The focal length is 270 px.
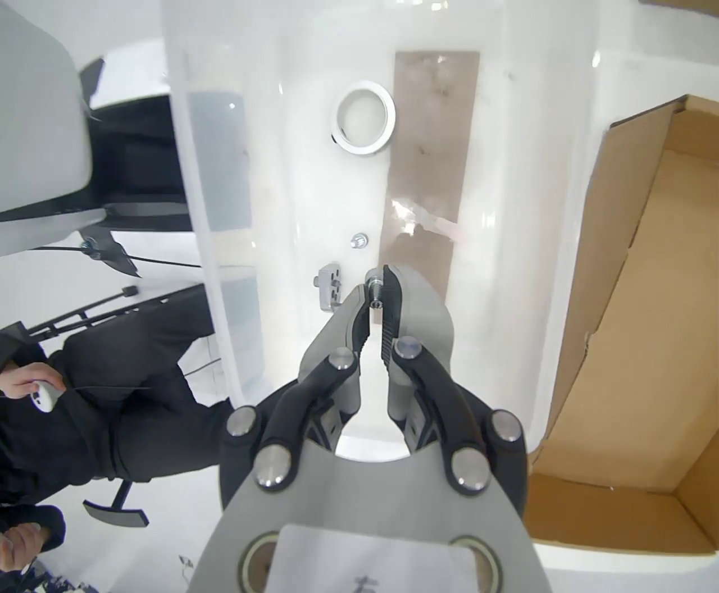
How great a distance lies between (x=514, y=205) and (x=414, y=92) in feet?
0.36

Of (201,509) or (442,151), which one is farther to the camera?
(201,509)

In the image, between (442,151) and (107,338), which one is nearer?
(442,151)

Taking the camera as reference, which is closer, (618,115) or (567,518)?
(618,115)

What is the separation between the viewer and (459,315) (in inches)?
9.13

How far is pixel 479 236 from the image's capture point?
21.1 cm

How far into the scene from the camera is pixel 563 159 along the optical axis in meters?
0.19

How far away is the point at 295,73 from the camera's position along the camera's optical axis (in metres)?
0.20

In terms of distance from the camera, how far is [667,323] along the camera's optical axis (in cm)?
20.1

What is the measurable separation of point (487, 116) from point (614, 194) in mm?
95

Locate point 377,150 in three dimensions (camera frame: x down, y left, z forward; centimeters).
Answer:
(-9.7, -0.6, 19.8)

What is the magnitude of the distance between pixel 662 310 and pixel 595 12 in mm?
217

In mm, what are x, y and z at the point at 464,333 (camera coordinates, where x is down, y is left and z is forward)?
(45, -83, 236)

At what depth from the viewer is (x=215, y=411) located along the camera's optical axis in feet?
2.53

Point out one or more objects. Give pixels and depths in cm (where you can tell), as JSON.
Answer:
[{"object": "brown card strip", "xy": [432, 158], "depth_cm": 20.1}, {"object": "small nut", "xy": [359, 240], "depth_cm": 22.5}, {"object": "white ring", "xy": [366, 116]}, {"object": "small silver bolt", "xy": [375, 285], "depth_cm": 12.8}]

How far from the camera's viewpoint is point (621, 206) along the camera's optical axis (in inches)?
5.98

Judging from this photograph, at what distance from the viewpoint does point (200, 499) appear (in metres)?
1.50

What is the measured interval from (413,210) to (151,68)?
767 mm
